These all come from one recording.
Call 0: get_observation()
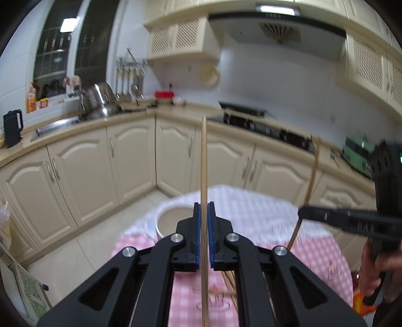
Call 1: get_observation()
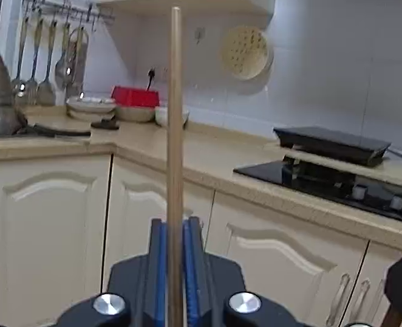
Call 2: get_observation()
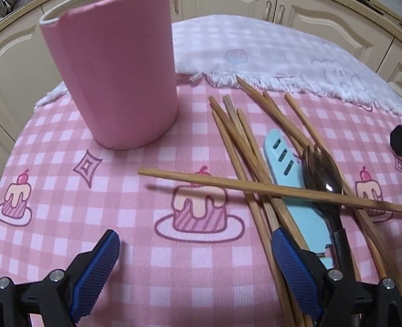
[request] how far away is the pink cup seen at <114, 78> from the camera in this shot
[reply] ~10.2 cm.
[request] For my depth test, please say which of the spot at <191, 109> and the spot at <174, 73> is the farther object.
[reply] The spot at <191, 109>.
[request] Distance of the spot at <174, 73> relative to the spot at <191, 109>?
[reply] ~4.1 cm.
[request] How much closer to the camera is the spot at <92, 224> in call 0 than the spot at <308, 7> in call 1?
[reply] 36.1 cm.
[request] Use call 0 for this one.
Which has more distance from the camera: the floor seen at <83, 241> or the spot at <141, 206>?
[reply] The spot at <141, 206>.
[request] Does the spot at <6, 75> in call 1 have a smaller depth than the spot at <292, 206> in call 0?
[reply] No.
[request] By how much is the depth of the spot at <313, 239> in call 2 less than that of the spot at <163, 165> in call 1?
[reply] 92.4 cm.
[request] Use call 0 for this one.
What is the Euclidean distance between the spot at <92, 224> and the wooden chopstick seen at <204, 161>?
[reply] ~127.0 cm.
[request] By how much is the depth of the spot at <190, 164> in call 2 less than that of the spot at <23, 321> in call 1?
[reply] 89.3 cm.
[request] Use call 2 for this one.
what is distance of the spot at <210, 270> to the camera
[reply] ~11.2 cm.
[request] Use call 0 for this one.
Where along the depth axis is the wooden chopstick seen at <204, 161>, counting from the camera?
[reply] ~14.2 cm.
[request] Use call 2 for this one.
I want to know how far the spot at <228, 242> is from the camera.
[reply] ~12.1 cm.
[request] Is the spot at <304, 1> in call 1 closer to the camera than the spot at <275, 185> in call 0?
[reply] No.
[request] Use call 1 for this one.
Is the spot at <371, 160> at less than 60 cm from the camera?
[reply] No.
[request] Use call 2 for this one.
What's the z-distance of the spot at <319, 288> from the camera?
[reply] ~6.3 cm.
